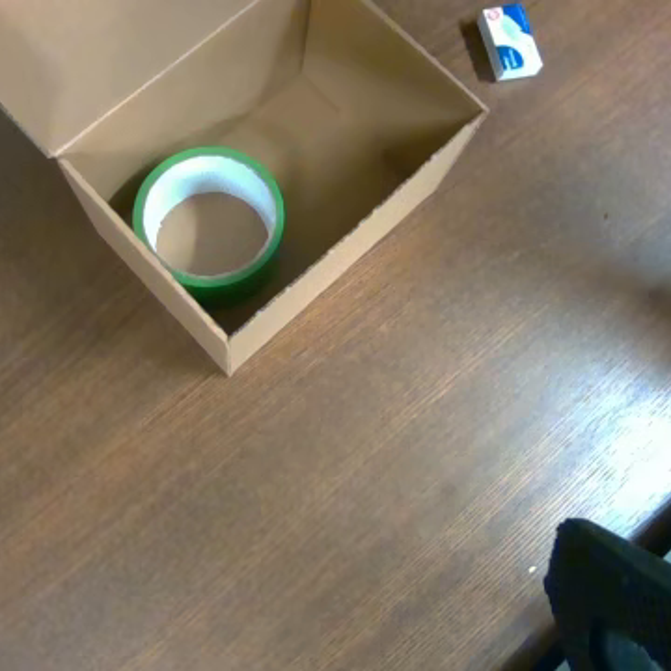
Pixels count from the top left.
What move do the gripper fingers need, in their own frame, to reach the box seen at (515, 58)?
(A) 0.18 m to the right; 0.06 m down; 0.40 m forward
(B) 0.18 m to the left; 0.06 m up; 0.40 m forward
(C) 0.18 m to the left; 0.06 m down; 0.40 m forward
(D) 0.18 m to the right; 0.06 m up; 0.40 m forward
D

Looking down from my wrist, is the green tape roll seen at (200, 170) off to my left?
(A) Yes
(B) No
A

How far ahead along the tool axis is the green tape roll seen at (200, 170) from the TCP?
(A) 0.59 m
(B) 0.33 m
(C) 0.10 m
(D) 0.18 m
B

